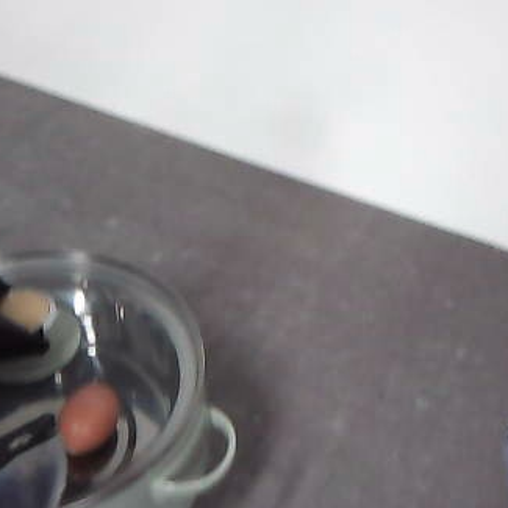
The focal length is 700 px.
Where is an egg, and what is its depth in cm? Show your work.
Position in the image: (89, 414)
Edge pixels: (76, 392), (103, 445)
Size in pixels = sqrt((103 - 76)^2 + (445 - 392)^2) = 59 px
Physical size ≈ 4.4 cm
Depth = focal length * physical size / size in pixels = 700 * 4.4 / 59 = 52.2 cm
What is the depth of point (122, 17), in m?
0.881
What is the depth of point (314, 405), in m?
0.664
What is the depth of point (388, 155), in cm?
84.7
